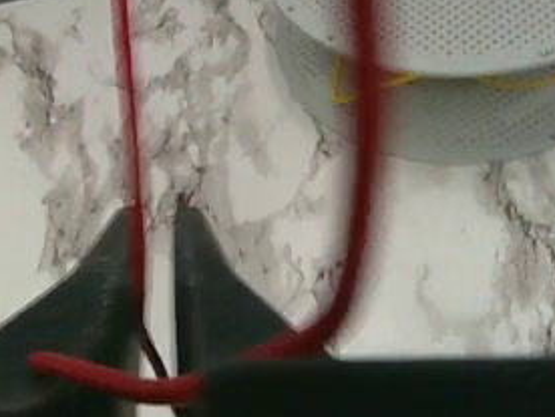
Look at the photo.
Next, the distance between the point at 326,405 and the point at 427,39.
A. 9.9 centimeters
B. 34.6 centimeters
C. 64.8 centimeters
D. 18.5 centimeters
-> B
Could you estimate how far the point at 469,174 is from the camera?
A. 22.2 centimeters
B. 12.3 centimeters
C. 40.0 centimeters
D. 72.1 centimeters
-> C
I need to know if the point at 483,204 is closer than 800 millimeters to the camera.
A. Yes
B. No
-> A
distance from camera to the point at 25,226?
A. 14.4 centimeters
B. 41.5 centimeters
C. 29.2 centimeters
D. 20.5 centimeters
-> B
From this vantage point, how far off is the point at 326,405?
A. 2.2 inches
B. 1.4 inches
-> B
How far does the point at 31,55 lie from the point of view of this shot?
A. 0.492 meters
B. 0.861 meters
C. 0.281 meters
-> A
